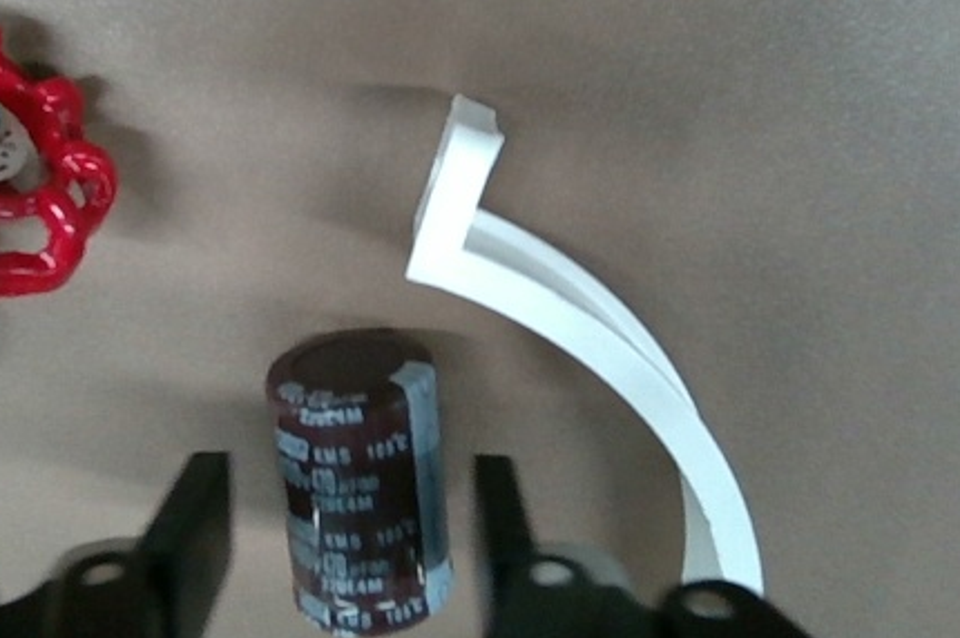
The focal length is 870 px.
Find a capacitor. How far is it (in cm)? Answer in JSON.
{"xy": [353, 393], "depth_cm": 14.1}
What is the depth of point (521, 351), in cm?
16.4
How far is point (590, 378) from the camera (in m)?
0.165
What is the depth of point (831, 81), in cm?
14.8
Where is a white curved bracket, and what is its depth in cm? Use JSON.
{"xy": [472, 255], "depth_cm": 13.4}
